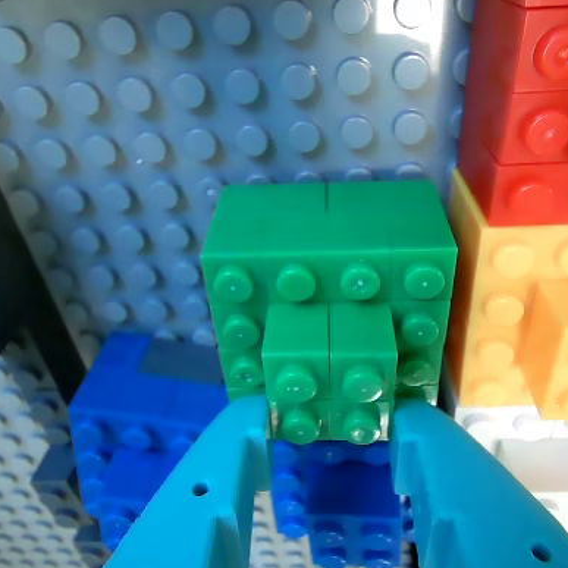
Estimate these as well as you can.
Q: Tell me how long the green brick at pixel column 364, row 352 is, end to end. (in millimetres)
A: 12mm
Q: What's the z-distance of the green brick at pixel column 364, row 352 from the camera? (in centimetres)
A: 6.0cm
